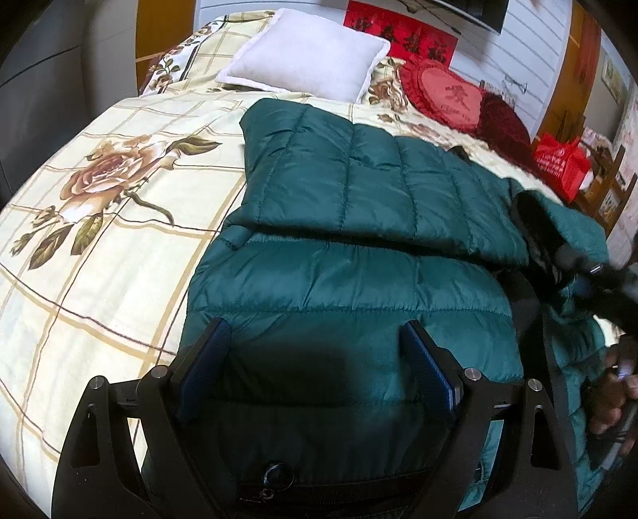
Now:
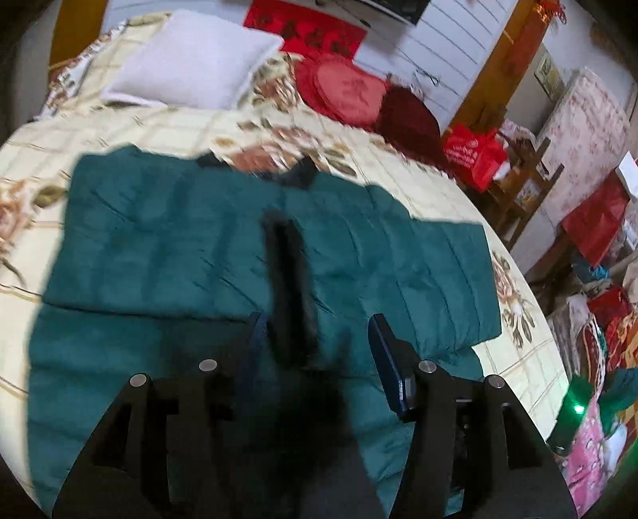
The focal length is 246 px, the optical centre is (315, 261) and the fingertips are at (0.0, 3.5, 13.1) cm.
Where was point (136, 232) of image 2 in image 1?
[366, 168]
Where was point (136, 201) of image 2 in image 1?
[355, 143]
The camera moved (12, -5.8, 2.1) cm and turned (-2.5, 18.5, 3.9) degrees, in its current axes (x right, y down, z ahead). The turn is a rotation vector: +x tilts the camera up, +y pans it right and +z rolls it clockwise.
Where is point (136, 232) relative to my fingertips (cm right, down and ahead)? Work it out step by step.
Match in image 1: (366, 168)
Lens distortion: too large to triangulate
Estimated depth ≈ 15.5 cm
Right of the camera ≈ -14.1 cm
Down from the camera ≈ -2.3 cm
Offset = (right, down, depth) − fingertips = (-14.1, -2.3, 15.5) − (0.0, 3.5, 13.1) = (-14.1, -5.8, 2.4) cm
Would the fingertips close on that exact spot? no
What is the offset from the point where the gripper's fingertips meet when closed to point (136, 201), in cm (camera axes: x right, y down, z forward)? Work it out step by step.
Match in image 1: (355, 143)
Lens distortion: too large to triangulate
Estimated depth ≈ 16.7 cm
Right of the camera ≈ -15.5 cm
Down from the camera ≈ -5.2 cm
Offset = (right, down, depth) − fingertips = (-15.5, -5.2, 16.7) − (0.0, 3.5, 13.1) = (-15.5, -8.7, 3.6) cm
Would the fingertips close on that exact spot? no
